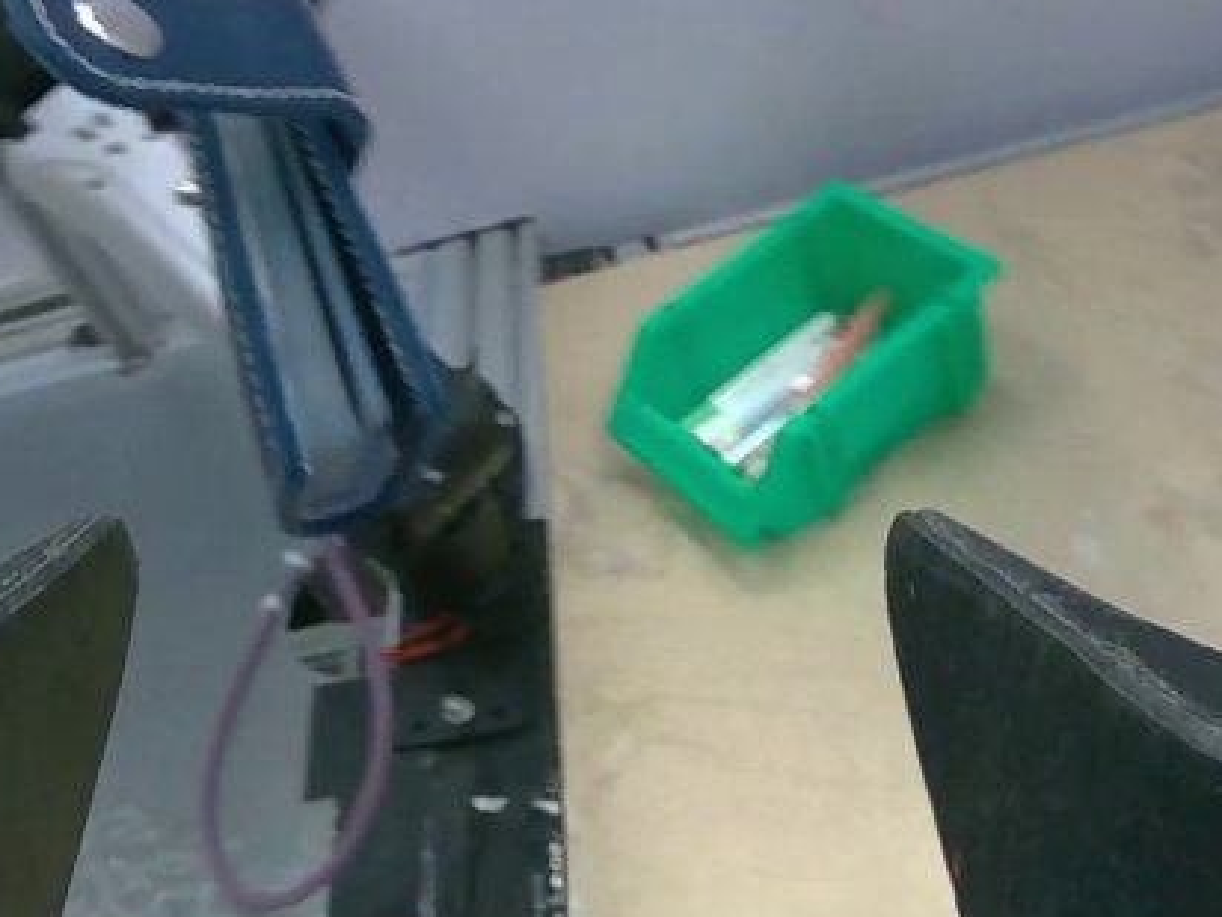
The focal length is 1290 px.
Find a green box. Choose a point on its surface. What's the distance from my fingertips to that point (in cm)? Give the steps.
Where the fingertips would meet: pixel (508, 533), depth ≈ 15.0 cm
Green box: pixel (843, 253), depth ≈ 70.4 cm
Forward = object depth − fingertip depth = 70.4 − 15.0 = 55.4 cm
Right of the fingertips ≈ 17.7 cm
Down from the fingertips ≈ -9.6 cm
Total distance = √(forward² + right² + down²) = √(55.4² + 17.7² + (-9.6)²) = 58.9 cm
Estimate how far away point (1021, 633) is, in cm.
10.9
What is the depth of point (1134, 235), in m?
0.711
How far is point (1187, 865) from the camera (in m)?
0.082
